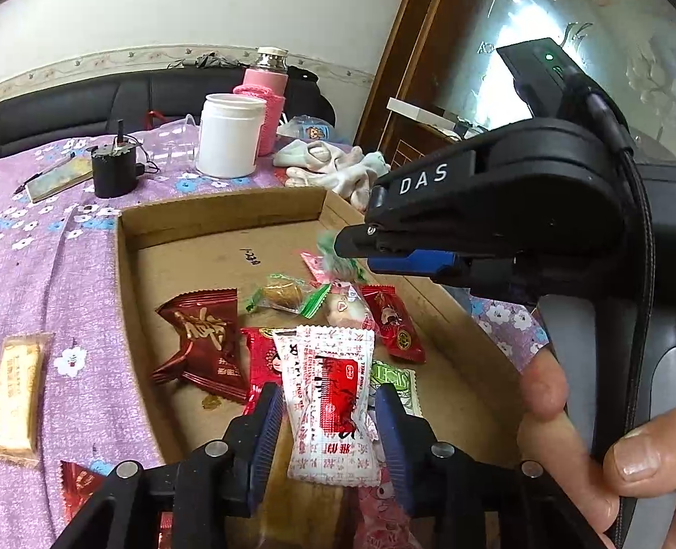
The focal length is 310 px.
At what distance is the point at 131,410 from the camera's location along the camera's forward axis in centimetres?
12.6

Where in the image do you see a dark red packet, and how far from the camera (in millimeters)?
(204, 340), 142 millimeters

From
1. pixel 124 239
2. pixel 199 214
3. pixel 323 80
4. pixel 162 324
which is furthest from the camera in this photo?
pixel 323 80

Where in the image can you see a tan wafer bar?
(14, 394)

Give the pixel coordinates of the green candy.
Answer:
(332, 255)

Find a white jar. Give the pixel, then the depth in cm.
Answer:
(230,135), 33.8 cm

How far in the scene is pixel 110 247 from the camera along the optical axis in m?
0.210

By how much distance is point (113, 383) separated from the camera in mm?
133

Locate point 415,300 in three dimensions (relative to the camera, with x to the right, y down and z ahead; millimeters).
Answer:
(64, 20, 247)

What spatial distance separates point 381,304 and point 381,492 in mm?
133

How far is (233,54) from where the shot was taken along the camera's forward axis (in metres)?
1.192

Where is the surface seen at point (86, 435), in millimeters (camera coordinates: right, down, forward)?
(-133, 80, 104)

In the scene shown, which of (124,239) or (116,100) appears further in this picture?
(116,100)

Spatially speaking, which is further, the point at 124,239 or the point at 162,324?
the point at 124,239

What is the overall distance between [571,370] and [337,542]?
0.376ft

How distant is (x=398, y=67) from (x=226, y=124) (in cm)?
141.6

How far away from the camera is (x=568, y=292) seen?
7.7 cm

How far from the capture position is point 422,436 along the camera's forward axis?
7.9 centimetres

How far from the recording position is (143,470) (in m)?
0.059

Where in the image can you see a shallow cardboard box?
[217,215]

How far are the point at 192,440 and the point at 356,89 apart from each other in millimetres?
1909

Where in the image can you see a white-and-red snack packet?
(332, 394)

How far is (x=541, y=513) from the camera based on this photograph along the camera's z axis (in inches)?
1.75
